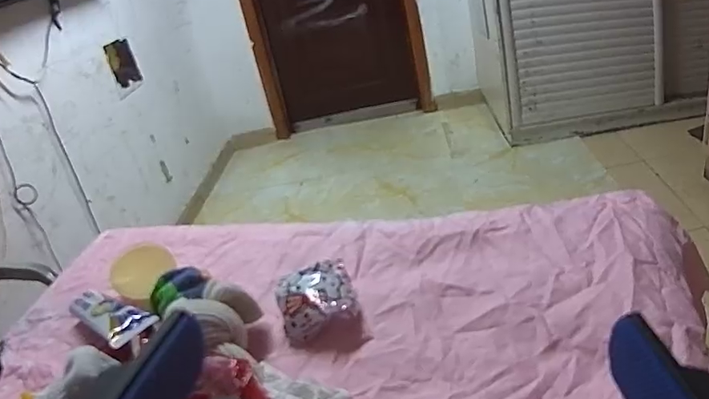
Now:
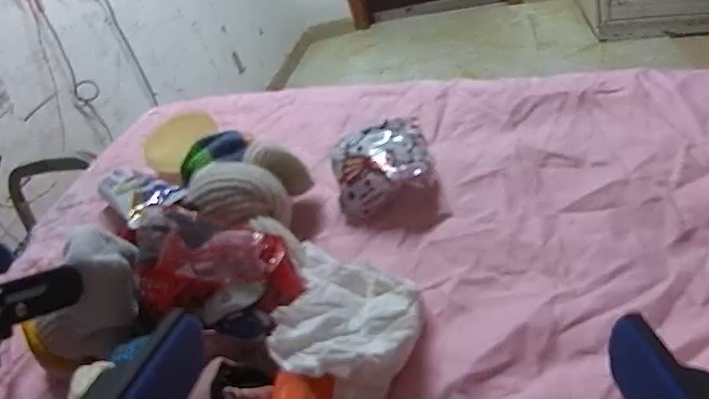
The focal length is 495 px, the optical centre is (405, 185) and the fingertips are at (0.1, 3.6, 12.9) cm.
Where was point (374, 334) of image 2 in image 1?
out of view
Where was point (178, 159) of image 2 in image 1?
[145, 289]
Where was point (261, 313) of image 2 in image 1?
out of view
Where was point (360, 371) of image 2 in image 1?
out of view
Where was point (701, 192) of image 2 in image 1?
[565, 311]
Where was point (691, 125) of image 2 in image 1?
[562, 255]
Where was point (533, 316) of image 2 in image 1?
out of view
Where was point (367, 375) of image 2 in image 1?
out of view
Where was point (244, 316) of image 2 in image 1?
out of view
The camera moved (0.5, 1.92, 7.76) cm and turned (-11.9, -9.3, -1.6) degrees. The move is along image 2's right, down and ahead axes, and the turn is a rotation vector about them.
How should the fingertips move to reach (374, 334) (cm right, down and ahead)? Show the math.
In image 1: out of view, so can't triangulate
Depth by eye ≈ 16.6 cm
Right of the camera ≈ -1.1 cm
Down from the camera ≈ 5.2 cm
From the fingertips = (right, down, depth) - fingertips = (-1.1, 5.2, 16.6) - (0.1, 3.6, 12.9) = (-1.2, 1.6, 3.7) cm
Between the fingers? no
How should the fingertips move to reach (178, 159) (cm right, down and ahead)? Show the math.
In image 1: (145, 289)
Lens distortion: too large to triangulate
Depth by eye ≈ 33.2 cm
Right of the camera ≈ -16.5 cm
Down from the camera ≈ -1.9 cm
From the fingertips = (right, down, depth) - fingertips = (-16.5, -1.9, 33.2) - (0.1, 3.6, 12.9) = (-16.6, -5.5, 20.3) cm
Between the fingers? no
